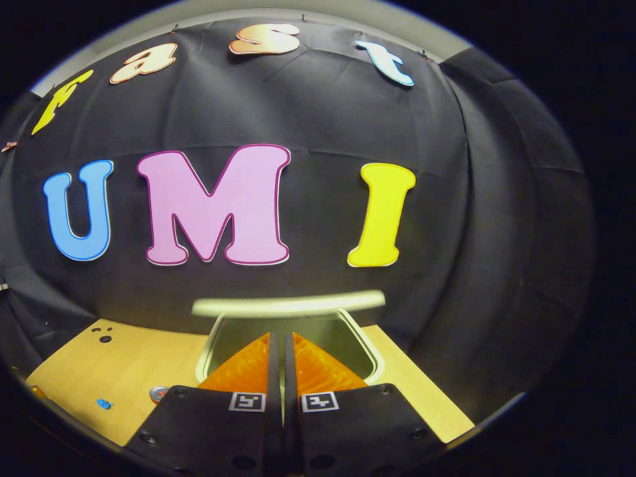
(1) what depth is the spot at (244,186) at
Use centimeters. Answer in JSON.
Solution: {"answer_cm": 41.2}
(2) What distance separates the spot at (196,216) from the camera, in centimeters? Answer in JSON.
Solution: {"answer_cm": 40.3}
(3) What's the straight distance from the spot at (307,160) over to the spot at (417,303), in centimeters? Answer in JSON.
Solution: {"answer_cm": 62.4}
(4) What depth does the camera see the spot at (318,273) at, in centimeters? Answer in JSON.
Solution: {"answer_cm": 52.7}
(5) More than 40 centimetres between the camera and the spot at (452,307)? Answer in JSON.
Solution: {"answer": true}
